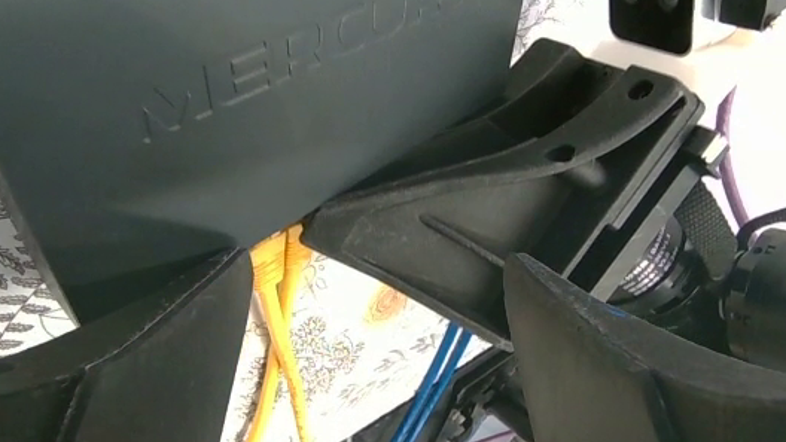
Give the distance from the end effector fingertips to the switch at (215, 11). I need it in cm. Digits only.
7.2
